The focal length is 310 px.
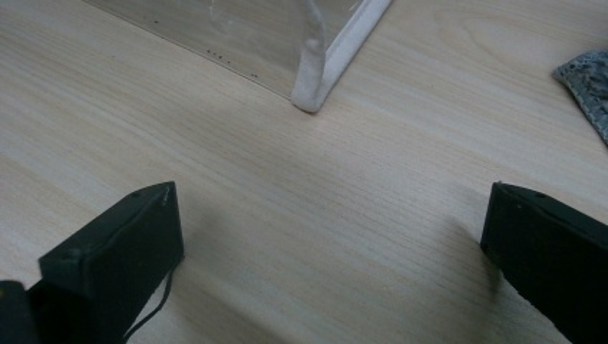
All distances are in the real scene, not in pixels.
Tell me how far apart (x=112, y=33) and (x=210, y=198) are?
97 mm

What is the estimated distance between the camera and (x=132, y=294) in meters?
0.064

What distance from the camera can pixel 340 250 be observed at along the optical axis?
0.097 metres

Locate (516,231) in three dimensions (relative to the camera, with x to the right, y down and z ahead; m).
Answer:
(0.050, 0.014, 0.072)

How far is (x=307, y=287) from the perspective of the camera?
0.302 ft

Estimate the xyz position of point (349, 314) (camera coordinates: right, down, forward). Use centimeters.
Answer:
(1.3, 4.1, 8.9)

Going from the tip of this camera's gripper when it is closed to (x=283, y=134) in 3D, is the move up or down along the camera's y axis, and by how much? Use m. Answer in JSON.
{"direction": "up", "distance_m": 0.020}

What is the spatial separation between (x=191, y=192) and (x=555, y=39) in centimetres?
16.8

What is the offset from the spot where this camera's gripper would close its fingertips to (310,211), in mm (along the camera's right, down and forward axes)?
(-7, 6, -10)

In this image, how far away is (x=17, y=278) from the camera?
0.304 feet

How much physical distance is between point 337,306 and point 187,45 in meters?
0.122

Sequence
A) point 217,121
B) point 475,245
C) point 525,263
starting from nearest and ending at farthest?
point 525,263
point 475,245
point 217,121

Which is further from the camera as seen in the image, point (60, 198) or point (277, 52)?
point (277, 52)

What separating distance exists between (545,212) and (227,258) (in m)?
0.082

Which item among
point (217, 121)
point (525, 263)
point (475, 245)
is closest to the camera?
point (525, 263)

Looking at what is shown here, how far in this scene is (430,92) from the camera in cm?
12.5

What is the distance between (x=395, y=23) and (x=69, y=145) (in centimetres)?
14.4

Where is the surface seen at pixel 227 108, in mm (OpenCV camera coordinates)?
(-30, -25, 121)

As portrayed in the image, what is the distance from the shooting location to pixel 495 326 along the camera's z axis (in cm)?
8.7

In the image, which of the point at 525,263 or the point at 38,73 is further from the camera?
the point at 38,73

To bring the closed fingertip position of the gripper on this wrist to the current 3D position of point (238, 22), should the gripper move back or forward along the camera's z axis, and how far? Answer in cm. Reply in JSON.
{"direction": "forward", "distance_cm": 3.1}

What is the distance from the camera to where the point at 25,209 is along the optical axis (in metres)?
0.102

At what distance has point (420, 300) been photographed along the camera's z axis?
0.297 feet

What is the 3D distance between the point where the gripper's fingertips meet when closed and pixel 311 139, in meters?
0.019

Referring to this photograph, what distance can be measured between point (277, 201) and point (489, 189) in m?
0.072

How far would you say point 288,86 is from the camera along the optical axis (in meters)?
0.126
